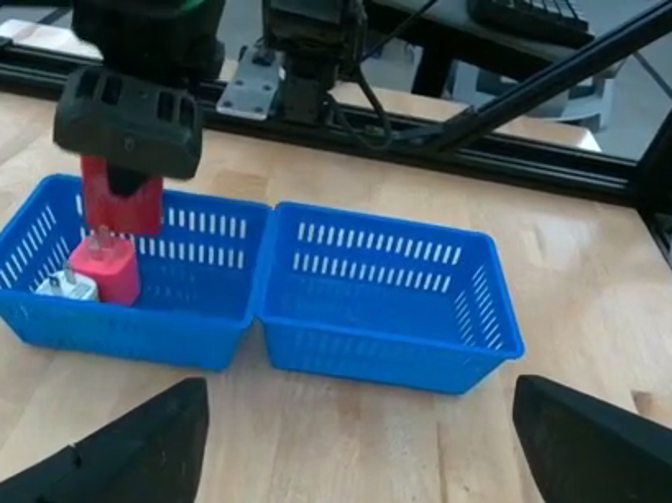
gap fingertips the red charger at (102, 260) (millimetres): 252
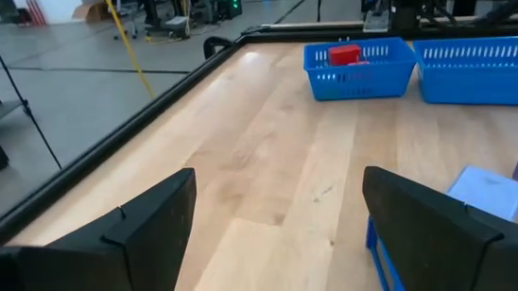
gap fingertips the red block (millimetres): 398
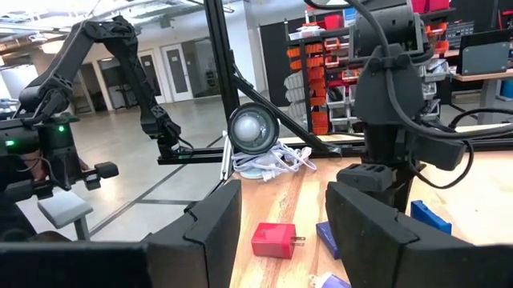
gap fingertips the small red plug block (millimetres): 276
